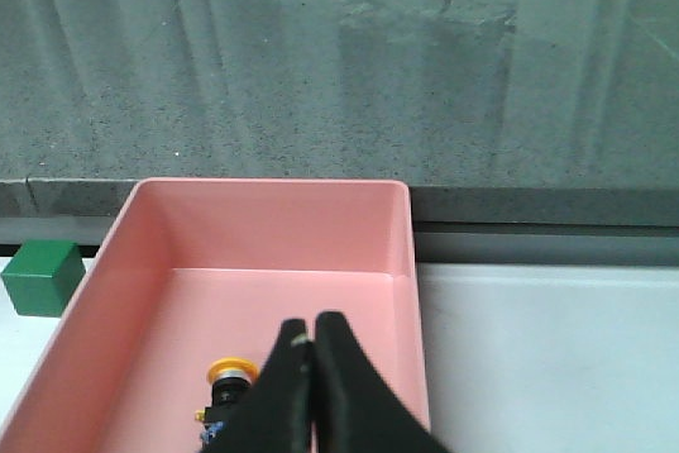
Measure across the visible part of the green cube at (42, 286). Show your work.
Real span ≈ 6.6 cm
Opposite edges: (42, 241), (42, 315)
Apparent span = 315 - 241 = 74 px
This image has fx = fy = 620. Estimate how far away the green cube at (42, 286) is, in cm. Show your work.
Depth = focal length × real span / apparent span = 620 × 6.6 / 74 = 55.3 cm
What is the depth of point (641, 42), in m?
0.814
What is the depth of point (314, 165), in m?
0.583
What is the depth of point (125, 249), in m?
0.506
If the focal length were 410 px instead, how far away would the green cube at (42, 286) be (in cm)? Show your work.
Depth = focal length × real span / apparent span = 410 × 6.6 / 74 = 36.6 cm
